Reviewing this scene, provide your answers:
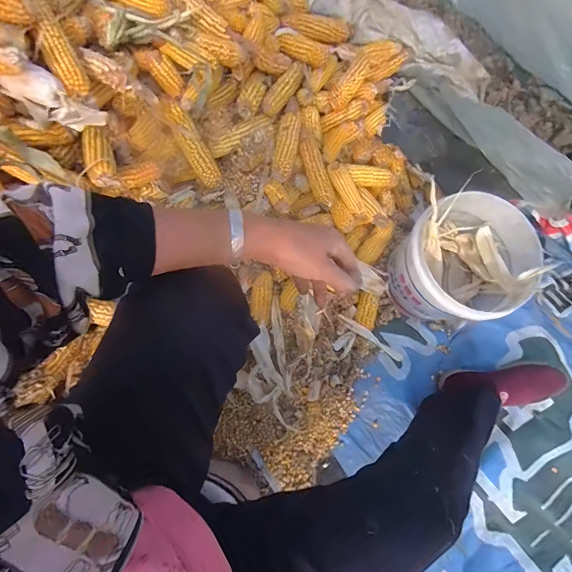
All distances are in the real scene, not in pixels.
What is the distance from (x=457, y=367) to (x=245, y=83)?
0.86 metres

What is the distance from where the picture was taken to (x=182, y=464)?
425 mm

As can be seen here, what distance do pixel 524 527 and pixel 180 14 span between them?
4.179ft

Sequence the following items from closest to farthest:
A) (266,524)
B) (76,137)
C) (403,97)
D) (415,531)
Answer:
1. (415,531)
2. (266,524)
3. (76,137)
4. (403,97)

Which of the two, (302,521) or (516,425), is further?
(516,425)

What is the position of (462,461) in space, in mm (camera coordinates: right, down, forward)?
(297, 295, 572)

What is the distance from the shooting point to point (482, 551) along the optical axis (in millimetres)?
770

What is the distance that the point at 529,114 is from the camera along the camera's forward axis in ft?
3.33

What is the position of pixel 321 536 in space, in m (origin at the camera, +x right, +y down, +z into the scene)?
(0.048, 0.345, 0.468)

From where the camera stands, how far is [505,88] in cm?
104.3

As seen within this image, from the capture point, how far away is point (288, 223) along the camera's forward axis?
342 millimetres

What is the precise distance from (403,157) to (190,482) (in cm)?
88.8

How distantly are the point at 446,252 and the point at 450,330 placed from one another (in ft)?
0.71

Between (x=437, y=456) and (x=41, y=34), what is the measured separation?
2.995ft

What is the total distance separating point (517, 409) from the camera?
0.81 m

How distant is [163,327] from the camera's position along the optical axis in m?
0.42

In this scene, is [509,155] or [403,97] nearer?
[509,155]

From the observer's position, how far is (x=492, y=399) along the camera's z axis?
697 millimetres

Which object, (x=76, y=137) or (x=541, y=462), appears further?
(x=541, y=462)

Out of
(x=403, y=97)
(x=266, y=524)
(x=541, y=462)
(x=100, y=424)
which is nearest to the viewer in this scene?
(x=100, y=424)

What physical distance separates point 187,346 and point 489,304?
665mm

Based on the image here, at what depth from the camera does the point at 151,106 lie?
692 mm

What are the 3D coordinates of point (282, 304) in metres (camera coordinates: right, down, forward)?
(-0.007, 0.045, 0.834)
